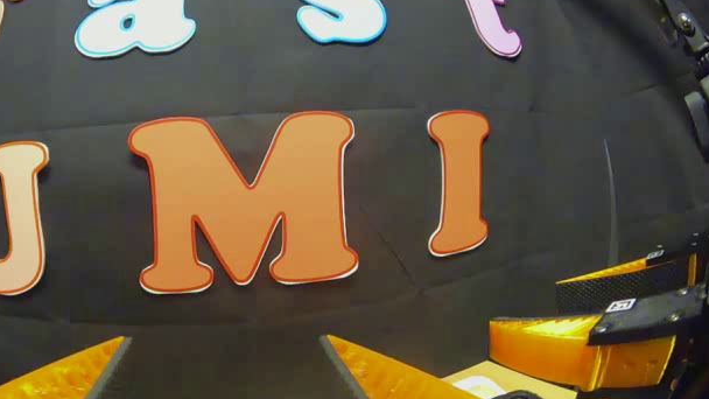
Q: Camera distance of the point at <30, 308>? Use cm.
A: 45.0 centimetres from the camera.
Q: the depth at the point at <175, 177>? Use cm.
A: Looks like 53.1 centimetres.
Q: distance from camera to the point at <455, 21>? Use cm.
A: Depth: 70.4 centimetres.
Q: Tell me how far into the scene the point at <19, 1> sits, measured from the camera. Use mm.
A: Looks like 417 millimetres.
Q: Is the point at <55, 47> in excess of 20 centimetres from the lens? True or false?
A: True
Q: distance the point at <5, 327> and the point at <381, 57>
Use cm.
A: It's about 94.3 centimetres.
